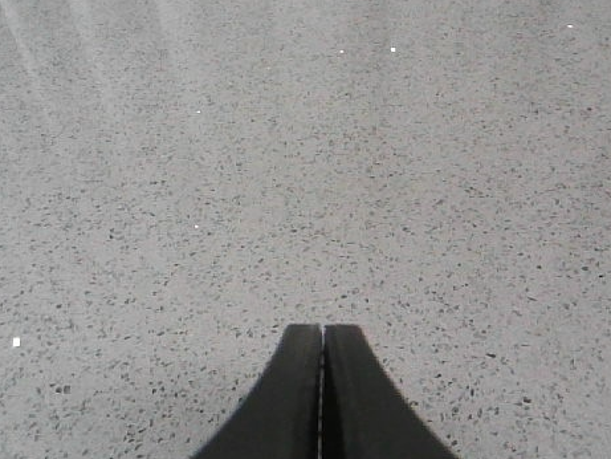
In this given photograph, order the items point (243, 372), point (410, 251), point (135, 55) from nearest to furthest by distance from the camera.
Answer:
point (243, 372) < point (410, 251) < point (135, 55)

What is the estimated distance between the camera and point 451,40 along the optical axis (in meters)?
0.478

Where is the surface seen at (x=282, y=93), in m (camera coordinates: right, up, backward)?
(-0.015, 0.092, -0.442)

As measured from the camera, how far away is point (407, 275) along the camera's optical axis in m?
0.318

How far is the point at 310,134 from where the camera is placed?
0.407 metres

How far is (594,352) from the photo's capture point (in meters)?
0.280

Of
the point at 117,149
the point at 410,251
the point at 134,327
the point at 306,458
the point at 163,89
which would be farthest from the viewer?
the point at 163,89

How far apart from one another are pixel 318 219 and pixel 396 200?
0.147 ft

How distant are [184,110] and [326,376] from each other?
0.363 meters

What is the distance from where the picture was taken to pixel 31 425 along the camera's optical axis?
10.80 inches

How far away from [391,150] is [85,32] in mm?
282

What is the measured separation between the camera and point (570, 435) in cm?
25.3

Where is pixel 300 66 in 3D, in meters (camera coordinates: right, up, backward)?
(-0.004, 0.116, -0.465)

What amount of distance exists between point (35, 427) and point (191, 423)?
2.52 inches

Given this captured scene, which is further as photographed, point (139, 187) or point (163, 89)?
point (163, 89)

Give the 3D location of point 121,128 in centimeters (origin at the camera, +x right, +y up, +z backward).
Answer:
(-11.9, 6.6, -42.5)

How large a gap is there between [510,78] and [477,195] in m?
0.123

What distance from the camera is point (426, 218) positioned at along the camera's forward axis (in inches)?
13.64

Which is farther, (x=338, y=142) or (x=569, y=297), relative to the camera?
(x=338, y=142)

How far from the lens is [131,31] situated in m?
0.520

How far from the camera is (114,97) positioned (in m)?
0.452

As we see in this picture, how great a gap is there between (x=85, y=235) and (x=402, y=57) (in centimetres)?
25.2

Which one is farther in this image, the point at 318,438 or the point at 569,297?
the point at 569,297
